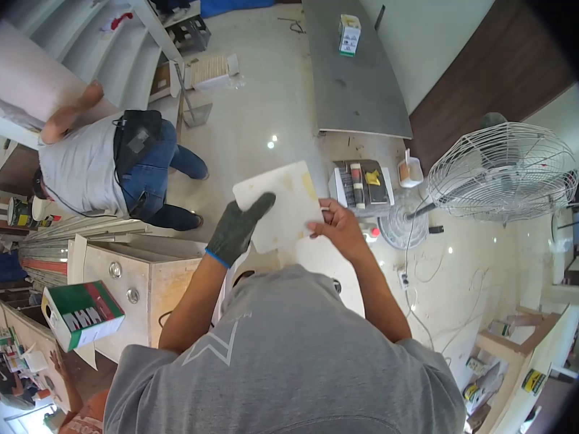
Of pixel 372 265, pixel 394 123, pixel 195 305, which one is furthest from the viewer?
pixel 394 123

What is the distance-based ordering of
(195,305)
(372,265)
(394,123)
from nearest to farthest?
1. (195,305)
2. (372,265)
3. (394,123)

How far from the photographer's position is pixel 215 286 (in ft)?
1.15

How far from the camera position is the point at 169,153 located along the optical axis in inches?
25.93

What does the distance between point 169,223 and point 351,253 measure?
1.09 metres

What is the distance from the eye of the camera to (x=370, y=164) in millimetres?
1157

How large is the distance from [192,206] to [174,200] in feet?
0.52

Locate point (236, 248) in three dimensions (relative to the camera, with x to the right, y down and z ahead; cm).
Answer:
(-8.6, 5.1, 35.0)

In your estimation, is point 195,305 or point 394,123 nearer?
point 195,305

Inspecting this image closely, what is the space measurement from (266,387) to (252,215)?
254 millimetres

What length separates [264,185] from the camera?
0.37m

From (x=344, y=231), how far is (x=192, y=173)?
1.21 m

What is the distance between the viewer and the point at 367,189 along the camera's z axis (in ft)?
3.67

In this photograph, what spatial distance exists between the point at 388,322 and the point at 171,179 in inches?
58.99

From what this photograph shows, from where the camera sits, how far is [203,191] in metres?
1.41

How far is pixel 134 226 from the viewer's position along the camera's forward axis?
55.81 inches

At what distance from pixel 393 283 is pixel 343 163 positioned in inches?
32.96

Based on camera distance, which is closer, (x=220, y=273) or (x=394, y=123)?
(x=220, y=273)

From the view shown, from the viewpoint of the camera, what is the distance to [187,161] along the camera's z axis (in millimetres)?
1236

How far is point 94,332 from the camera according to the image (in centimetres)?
34.6

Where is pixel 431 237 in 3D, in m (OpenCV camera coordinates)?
(0.989, 0.131, 1.310)

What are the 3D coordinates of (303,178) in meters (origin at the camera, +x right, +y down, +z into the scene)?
(0.025, -0.068, 0.387)

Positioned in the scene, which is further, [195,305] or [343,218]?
[343,218]
